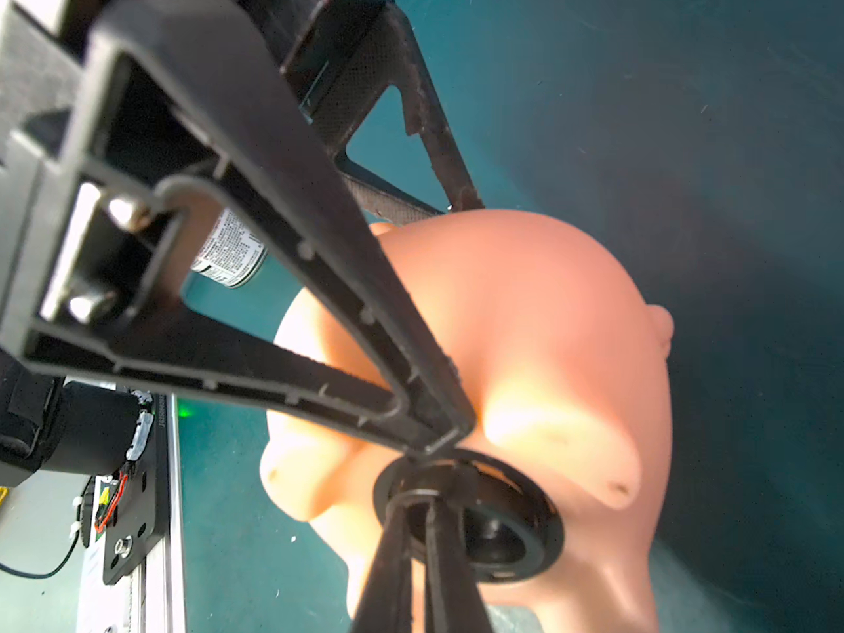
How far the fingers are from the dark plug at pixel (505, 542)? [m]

The dark plug at pixel (505, 542) is 0.022 m away.

